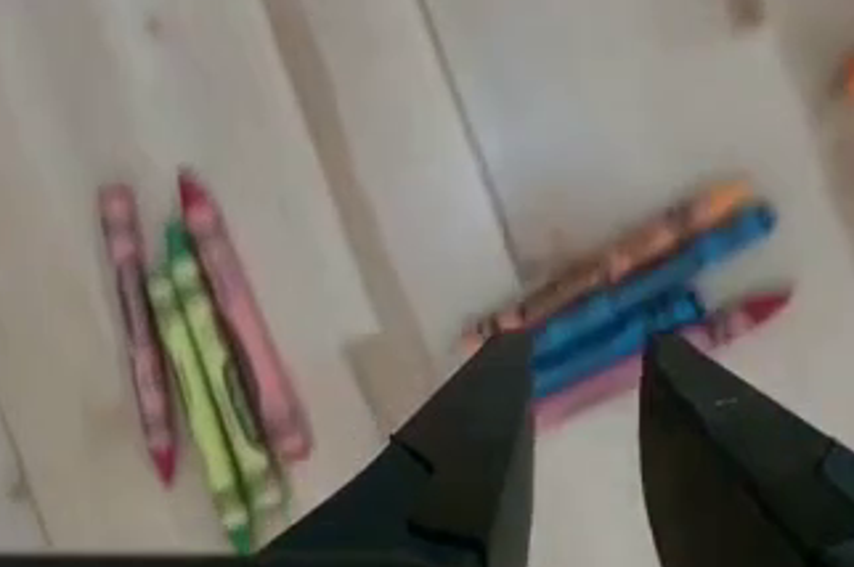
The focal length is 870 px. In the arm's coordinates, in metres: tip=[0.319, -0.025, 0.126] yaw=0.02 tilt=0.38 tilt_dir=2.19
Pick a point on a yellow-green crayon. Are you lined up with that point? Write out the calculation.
Yellow-green crayon: pixel (263, 486)
Where the gripper would land: (671, 286)
Error right in the picture ≈ -0.119 m
Error up in the picture ≈ -0.063 m
Picture right, in the arm's axes = (cos(yaw), sin(yaw)) = (cos(0.02), sin(0.02)) = (1.000, 0.020)
Picture up, in the arm's axes = (-sin(yaw), cos(yaw)) = (-0.020, 1.000)
Move = error right · picture right + error up · picture up = -0.119 · (1.000, 0.020) + (-0.063) · (-0.020, 1.000) = (-0.118, -0.065) m
Target = tip + move = (0.319, -0.025) + (-0.118, -0.065) = (0.201, -0.090) m
Length of the move = √((-0.118)² + (-0.065)²) = 0.135 m
Lined up (within 0.02 m)? 0.135 ≥ 0.02, so no
